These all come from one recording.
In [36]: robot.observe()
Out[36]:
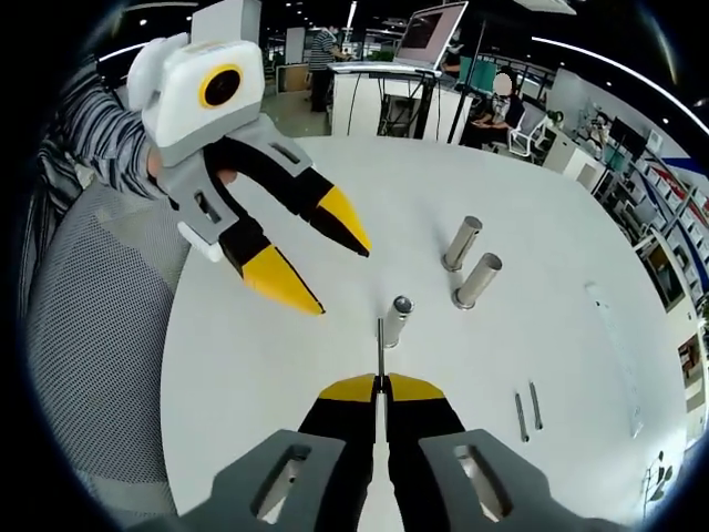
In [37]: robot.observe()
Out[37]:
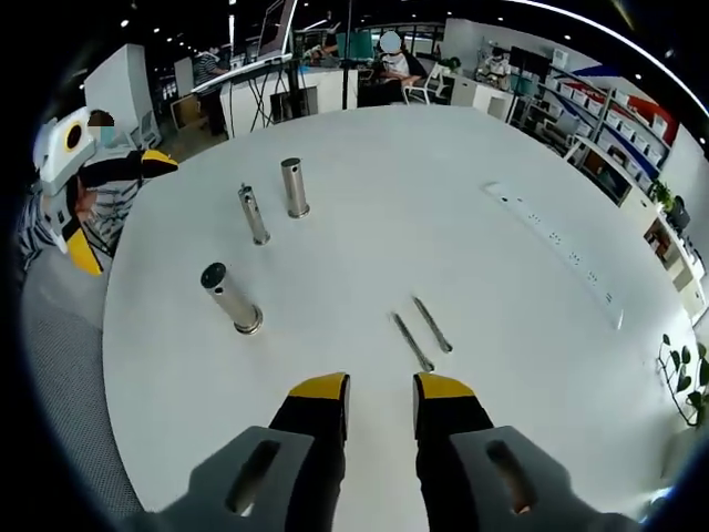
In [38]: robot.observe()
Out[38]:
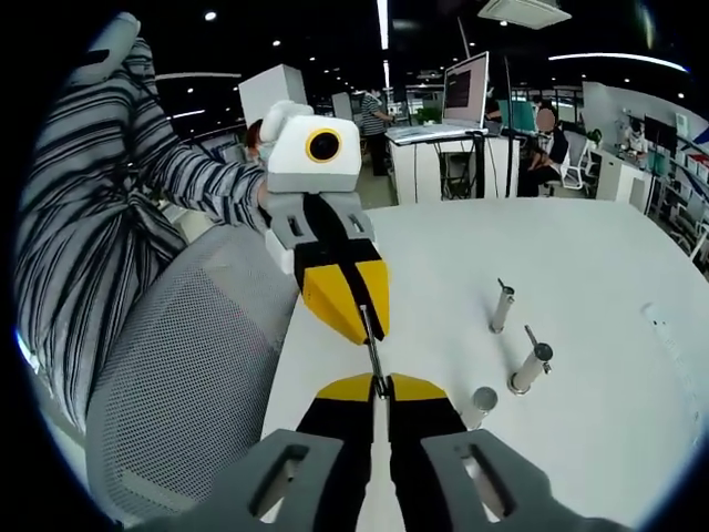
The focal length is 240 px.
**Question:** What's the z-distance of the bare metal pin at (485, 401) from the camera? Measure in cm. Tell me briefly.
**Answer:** Depth: 12.9 centimetres.

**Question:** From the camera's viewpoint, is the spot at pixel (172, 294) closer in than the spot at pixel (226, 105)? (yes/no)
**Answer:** Yes

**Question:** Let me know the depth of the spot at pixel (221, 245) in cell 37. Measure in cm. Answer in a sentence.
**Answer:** It's 21.8 centimetres away.

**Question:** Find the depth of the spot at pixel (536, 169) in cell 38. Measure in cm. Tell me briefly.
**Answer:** Roughly 162.4 centimetres from the viewpoint.

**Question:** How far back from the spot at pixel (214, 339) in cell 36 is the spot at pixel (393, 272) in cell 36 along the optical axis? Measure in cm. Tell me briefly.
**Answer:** 6.6 centimetres behind.

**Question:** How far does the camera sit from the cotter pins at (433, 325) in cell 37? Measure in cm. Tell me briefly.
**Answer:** Maybe 17.6 centimetres.

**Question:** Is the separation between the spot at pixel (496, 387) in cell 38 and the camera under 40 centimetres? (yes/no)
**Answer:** Yes

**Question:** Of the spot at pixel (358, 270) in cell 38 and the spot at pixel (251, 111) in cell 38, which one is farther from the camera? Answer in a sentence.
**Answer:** I think the spot at pixel (251, 111) in cell 38.

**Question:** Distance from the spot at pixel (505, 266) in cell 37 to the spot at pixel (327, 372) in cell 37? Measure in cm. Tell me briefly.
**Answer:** 20.1 centimetres

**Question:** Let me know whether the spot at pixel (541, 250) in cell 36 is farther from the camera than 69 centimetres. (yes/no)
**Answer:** No

